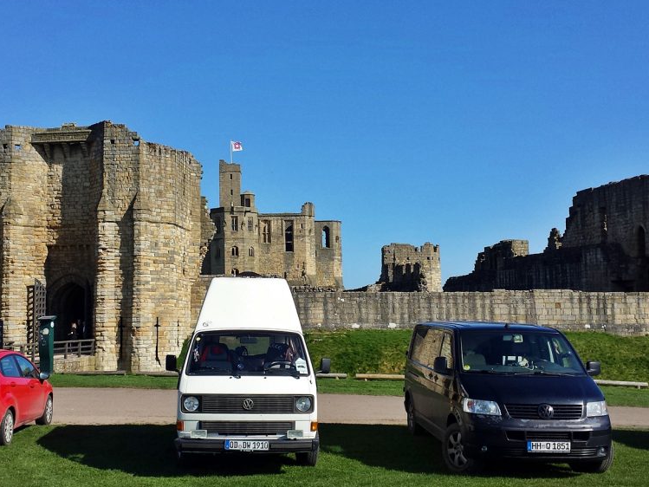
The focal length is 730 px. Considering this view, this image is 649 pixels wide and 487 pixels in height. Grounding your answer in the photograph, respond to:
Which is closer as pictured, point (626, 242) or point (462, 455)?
point (462, 455)

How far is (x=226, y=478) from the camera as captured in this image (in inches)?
364

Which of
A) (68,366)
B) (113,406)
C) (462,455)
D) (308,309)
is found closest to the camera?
(462,455)

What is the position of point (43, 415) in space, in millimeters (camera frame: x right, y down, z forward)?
(-5049, 3095, 12958)

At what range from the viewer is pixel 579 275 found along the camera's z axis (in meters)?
39.7

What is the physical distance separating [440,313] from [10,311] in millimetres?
19040

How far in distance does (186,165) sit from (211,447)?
25.6 m

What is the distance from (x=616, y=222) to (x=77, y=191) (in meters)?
27.1

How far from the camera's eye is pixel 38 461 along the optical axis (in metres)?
10.2

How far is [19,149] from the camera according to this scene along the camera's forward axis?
1235 inches

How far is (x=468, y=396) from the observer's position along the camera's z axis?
9.71 meters

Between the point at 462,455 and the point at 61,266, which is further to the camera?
the point at 61,266

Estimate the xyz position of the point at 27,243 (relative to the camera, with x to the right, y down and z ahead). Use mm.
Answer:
(-13071, -18, 31645)

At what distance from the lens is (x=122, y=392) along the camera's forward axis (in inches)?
740

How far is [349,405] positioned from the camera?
55.8 feet

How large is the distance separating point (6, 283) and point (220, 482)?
2490 cm

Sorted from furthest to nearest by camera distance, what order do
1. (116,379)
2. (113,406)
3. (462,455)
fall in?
1. (116,379)
2. (113,406)
3. (462,455)

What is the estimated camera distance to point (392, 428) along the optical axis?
13.6 metres

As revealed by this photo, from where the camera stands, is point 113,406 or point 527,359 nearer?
point 527,359

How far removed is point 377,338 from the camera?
104ft

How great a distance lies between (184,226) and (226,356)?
77.4 ft

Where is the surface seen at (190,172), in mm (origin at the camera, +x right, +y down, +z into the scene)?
(-6352, -3380, 34381)

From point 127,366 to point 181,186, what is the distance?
8.42 meters
